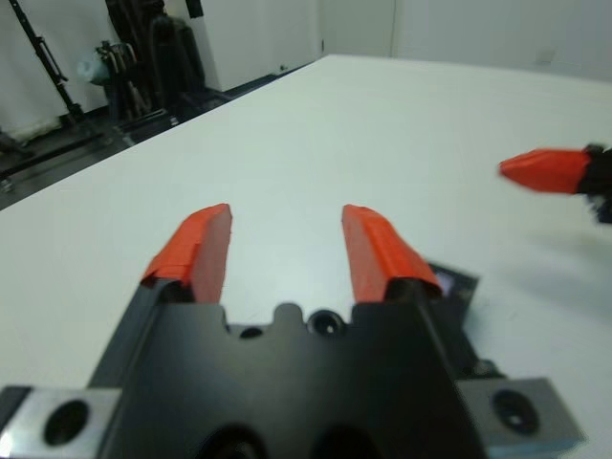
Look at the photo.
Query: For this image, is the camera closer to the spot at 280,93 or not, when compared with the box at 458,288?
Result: no
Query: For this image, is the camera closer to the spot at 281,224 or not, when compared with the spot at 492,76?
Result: yes
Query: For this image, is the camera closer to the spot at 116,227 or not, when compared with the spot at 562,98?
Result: yes
